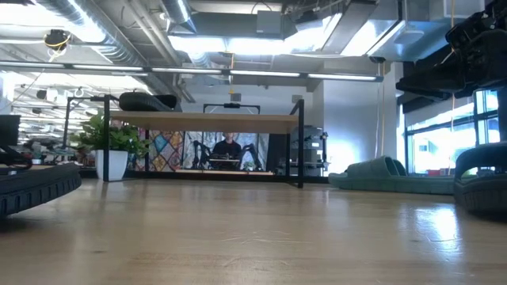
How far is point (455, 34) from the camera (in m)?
0.403
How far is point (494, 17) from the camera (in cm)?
35.4
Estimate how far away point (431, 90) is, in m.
0.423
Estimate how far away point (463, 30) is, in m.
0.383
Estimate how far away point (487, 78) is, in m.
0.316
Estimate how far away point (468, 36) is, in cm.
38.0
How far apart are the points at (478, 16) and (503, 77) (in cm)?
10.9
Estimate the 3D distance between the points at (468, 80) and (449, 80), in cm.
2.3
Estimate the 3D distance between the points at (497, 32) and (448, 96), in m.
0.155
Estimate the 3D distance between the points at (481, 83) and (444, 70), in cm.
6.0
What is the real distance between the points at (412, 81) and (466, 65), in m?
0.066
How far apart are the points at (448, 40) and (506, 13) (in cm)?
7.4
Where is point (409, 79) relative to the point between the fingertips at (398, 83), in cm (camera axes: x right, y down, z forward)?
0.4, -0.1, -2.0
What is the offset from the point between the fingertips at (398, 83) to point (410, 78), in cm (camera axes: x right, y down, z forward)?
0.6, -0.2, -2.2
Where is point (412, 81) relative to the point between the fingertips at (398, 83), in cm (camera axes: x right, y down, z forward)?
0.8, 0.2, -2.3
